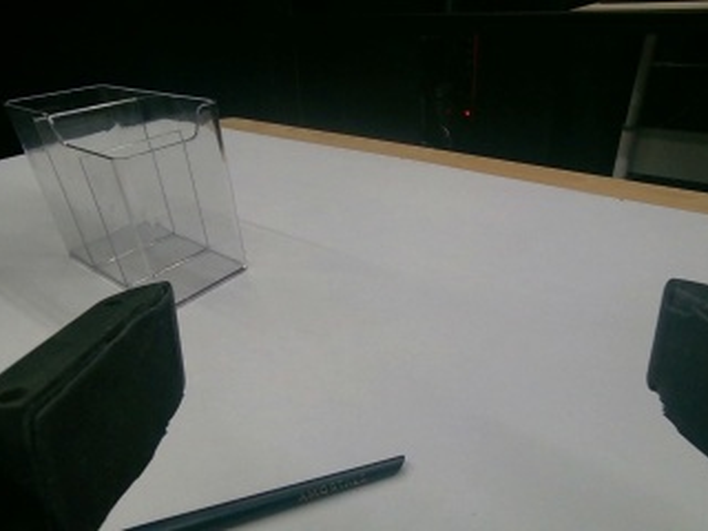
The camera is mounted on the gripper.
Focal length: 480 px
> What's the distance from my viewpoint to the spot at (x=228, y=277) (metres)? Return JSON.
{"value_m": 0.296}
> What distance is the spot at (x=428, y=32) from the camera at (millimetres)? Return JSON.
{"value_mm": 1170}
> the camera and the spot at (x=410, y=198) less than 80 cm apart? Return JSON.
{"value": true}
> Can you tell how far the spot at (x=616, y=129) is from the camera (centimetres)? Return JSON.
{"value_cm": 150.0}
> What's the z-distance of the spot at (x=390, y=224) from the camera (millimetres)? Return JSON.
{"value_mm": 351}
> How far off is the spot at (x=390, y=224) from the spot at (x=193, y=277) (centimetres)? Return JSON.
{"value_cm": 14.4}
